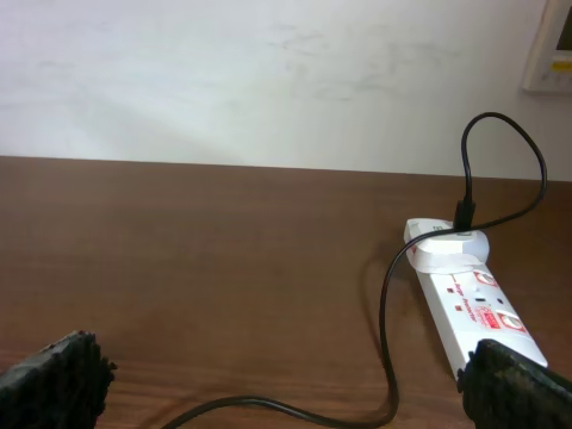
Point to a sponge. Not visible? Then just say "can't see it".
can't see it
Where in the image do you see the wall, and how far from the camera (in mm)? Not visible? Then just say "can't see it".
<267, 72>, 560 mm
